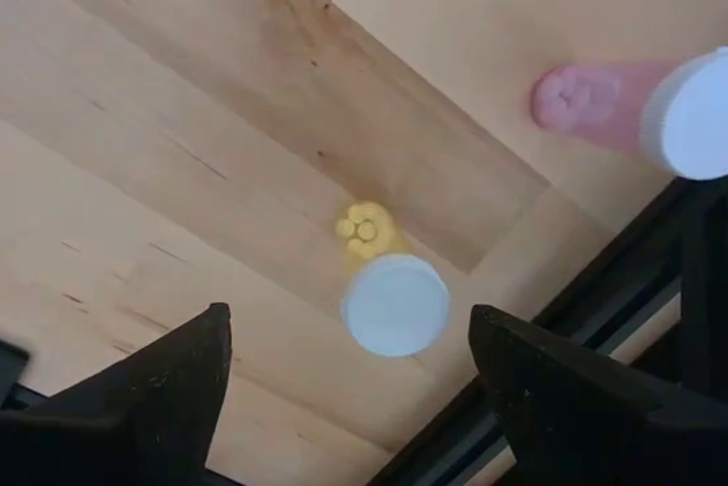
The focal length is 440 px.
Operator: Does the pinkish white-capped bottle seen at (662, 108) appear somewhere other than right of the photo's centre?
Robot: no
Operator: If the pinkish white-capped bottle seen at (662, 108)'s image x-coordinate (increasing rightward) were mistakenly reported using the white cap seen at (395, 303)'s, would the value be too small or too large?
Robot: too small
